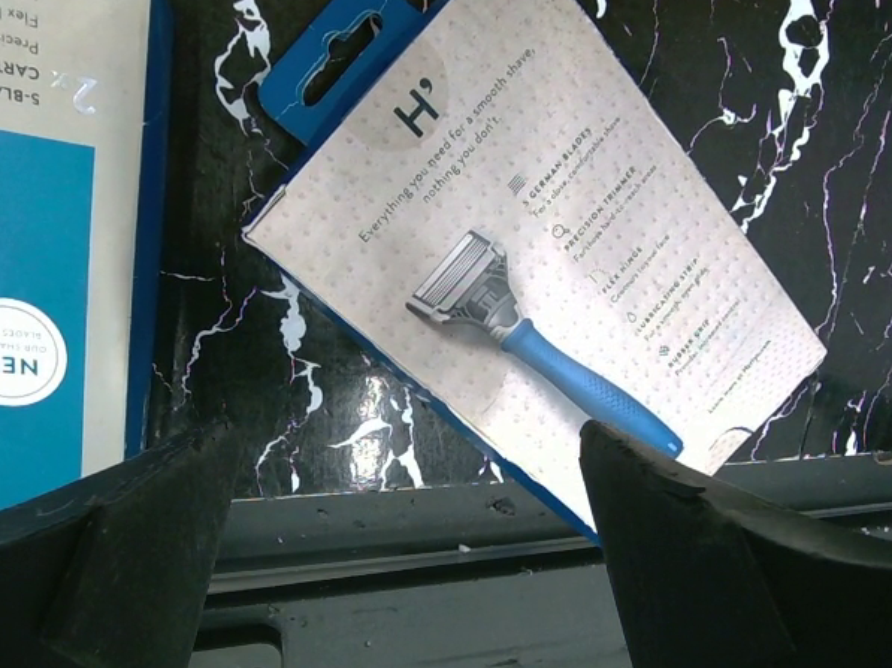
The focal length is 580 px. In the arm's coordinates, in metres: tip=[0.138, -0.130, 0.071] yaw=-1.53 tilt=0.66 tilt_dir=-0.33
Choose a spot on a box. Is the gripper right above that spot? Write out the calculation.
Box: pixel (499, 220)
Going straight down, the gripper lands at: (365, 369)
Gap right in the picture ≈ 0.033 m
Gap up in the picture ≈ 0.053 m
Picture right, in the arm's axes = (cos(yaw), sin(yaw)) = (cos(-1.53), sin(-1.53)) = (0.041, -0.999)
Picture up, in the arm's axes = (-sin(yaw), cos(yaw)) = (0.999, 0.041)
Move = gap right × picture right + gap up × picture up = 0.033 × (0.041, -0.999) + 0.053 × (0.999, 0.041) = (0.054, -0.031) m
New position = tip + move = (0.138, -0.130) + (0.054, -0.031) = (0.192, -0.161) m
Length of the move = √(0.054² + (-0.031)²) = 0.062 m
Lined up (within 0.02 m)? 0.062 ≥ 0.02, so no
